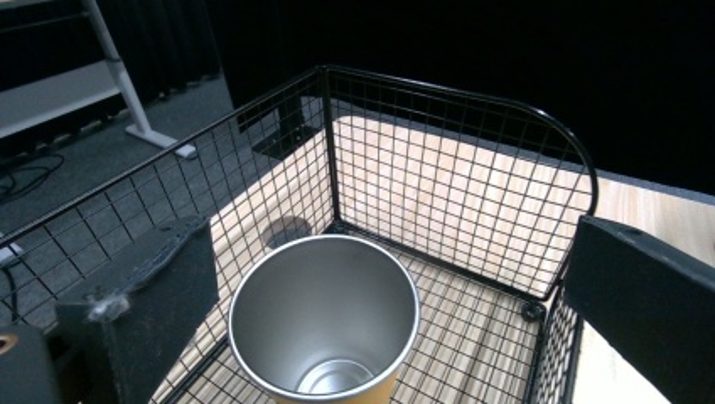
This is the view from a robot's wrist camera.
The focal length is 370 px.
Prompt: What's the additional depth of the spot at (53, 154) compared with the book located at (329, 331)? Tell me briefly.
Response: This photo doesn't show any book.

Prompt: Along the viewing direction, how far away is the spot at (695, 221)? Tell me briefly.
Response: The spot at (695, 221) sits 36.9 centimetres from the camera.

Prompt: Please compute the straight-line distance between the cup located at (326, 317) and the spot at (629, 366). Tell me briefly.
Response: distance from the cup located at (326, 317) to the spot at (629, 366) is roughly 22.0 centimetres

